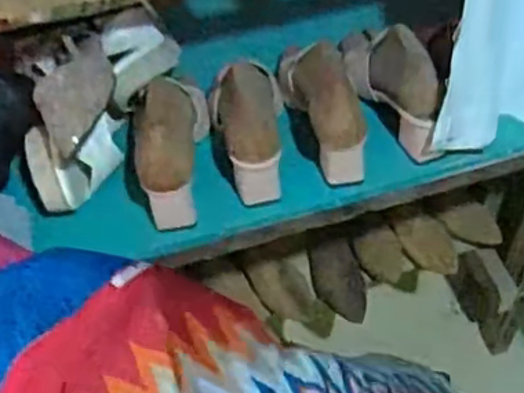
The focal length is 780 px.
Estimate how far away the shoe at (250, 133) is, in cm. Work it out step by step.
Edge pixels: (246, 60), (246, 206)
Real size across the view ≈ 16.6 cm
Size in the image = 206 − 60 = 146 px
Distance = focal length × real size / size in the image = 780 × 16.6 / 146 = 88.7 cm
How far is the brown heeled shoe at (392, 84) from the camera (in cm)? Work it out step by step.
Edge pixels: (369, 31), (433, 160)
Real size across the view ≈ 17.2 cm
Size in the image = √((433 − 369)² + (160 − 31)²) = 144 px
Distance = focal length × real size / size in the image = 780 × 17.2 / 144 = 93.2 cm
